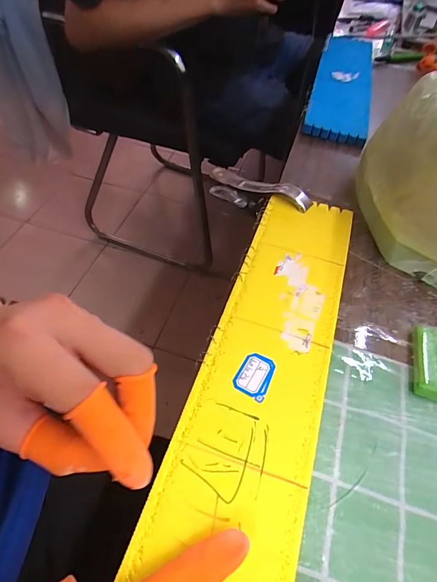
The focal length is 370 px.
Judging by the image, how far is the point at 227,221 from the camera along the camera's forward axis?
4.700 ft

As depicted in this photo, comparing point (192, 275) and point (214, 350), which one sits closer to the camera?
point (214, 350)

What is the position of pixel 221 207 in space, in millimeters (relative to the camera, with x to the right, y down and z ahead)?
(12, -316, 1397)

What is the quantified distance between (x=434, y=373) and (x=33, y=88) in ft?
3.385

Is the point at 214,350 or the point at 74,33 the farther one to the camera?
the point at 74,33

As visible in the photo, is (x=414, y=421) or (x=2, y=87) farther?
(x=2, y=87)

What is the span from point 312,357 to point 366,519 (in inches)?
3.78

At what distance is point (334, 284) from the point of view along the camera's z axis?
0.296 meters

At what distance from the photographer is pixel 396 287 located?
31.8cm

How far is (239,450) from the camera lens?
0.213 meters

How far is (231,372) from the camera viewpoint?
242mm

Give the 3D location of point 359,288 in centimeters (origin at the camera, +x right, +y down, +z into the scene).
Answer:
(12.0, -0.2, 31.4)

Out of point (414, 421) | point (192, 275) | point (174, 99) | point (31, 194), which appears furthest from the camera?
point (31, 194)

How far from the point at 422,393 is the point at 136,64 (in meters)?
0.804

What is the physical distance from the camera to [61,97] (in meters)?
0.894

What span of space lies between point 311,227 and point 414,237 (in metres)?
0.085

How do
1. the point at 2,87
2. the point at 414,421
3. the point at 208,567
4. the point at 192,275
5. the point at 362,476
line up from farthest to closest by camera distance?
the point at 192,275 > the point at 2,87 > the point at 414,421 > the point at 362,476 > the point at 208,567

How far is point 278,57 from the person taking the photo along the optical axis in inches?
35.98

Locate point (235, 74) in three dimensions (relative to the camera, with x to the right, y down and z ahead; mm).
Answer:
(37, -472, 805)

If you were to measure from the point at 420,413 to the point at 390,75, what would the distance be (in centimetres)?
62.7

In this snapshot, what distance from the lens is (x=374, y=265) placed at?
0.332 m

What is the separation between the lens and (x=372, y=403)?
24.7cm
